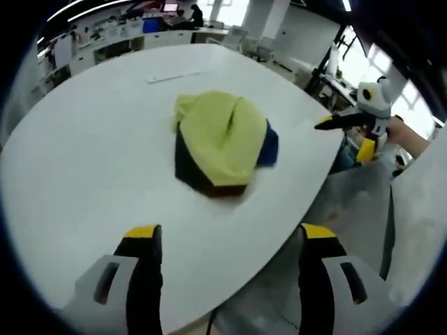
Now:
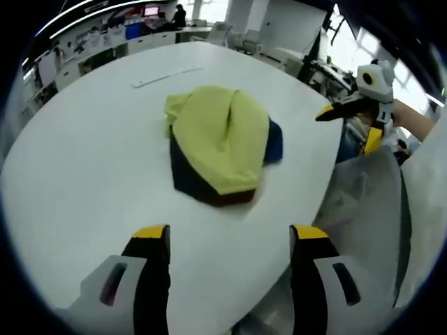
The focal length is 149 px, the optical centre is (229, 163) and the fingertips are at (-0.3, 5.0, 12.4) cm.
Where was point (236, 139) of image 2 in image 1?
[235, 140]
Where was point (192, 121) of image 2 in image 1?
[198, 121]
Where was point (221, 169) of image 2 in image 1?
[218, 164]
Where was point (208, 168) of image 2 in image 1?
[207, 163]
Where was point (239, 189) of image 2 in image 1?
[231, 183]
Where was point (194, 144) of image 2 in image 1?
[197, 141]
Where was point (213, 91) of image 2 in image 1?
[219, 96]
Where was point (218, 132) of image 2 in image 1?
[219, 133]
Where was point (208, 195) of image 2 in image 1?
[204, 185]
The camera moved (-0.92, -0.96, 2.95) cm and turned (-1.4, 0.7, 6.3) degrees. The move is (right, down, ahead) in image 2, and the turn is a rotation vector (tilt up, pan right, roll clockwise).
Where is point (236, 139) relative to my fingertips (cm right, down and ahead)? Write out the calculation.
Match in image 1: (235, 140)
Lens distortion: small
Without the rotation = (235, 140) rotated by (1.4, -0.7, -6.3) degrees = (230, 136)
Disparity in x = 230 − 236 = -6 px, too small to triangulate
Depth by eye ≈ 21.4 cm
Right of the camera ≈ 1.0 cm
Down from the camera ≈ -3.6 cm
From the fingertips = (right, down, depth) − fingertips = (1.0, -3.6, 21.4) − (-0.3, 5.0, 12.4) = (1.3, -8.6, 9.0) cm
If I closed now, would that point be between the fingertips? no
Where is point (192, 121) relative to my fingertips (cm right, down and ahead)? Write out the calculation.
Match in image 1: (198, 121)
Lens distortion: small
Without the rotation = (198, 121) rotated by (1.4, -0.7, -6.3) degrees = (191, 121)
Disparity in x = 191 − 192 = -1 px, too small to triangulate
Depth by eye ≈ 21.9 cm
Right of the camera ≈ -5.7 cm
Down from the camera ≈ -6.5 cm
From the fingertips = (right, down, depth) − fingertips = (-5.7, -6.5, 21.9) − (-0.3, 5.0, 12.4) = (-5.4, -11.5, 9.5) cm
If I closed now, would that point be between the fingertips? no
